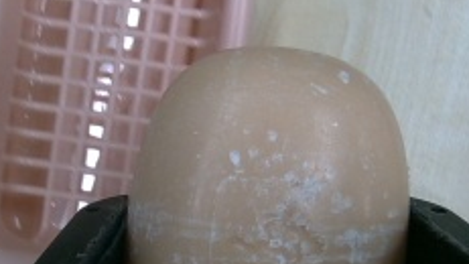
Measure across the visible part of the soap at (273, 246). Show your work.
Actual span ~ 5.1 cm
Edge pixels: (129, 240), (403, 253)
Apparent span = sqrt((403 - 129)**2 + (253 - 240)**2) = 274 px
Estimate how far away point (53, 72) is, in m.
0.152
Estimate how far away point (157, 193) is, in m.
0.078
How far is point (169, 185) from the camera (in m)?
0.076
